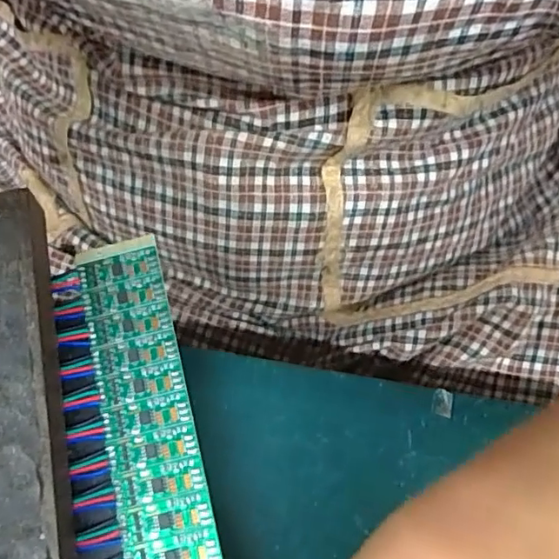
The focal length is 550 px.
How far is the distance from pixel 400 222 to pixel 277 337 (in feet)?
0.337

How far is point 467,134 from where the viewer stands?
29.2 cm

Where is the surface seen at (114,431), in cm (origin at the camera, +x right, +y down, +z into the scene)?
(-5.9, 5.5, 18.8)

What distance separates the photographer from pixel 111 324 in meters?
0.203

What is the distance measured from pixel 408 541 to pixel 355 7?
0.478ft

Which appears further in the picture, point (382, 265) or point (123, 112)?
point (382, 265)

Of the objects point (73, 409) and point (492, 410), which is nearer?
point (73, 409)

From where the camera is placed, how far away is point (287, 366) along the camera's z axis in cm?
22.1

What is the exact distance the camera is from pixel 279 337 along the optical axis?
13.37 inches

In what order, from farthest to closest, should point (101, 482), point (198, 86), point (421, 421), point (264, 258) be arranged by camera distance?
point (264, 258) > point (198, 86) > point (421, 421) > point (101, 482)

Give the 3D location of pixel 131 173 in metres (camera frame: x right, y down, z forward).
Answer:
(-0.076, -0.054, 0.281)

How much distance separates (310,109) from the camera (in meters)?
0.257

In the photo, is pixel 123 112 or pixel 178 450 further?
pixel 123 112

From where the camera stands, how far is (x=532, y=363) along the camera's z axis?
1.106ft

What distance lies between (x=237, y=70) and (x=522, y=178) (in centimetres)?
19.6

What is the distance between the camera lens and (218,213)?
278mm

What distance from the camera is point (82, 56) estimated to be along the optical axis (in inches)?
10.58

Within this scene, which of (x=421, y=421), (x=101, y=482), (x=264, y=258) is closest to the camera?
(x=101, y=482)

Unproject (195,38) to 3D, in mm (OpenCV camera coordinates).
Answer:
(-30, -84, 200)

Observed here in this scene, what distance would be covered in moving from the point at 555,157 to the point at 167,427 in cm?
30.3

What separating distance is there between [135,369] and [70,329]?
0.099 ft

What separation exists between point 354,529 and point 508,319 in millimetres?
164

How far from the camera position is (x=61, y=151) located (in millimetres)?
289
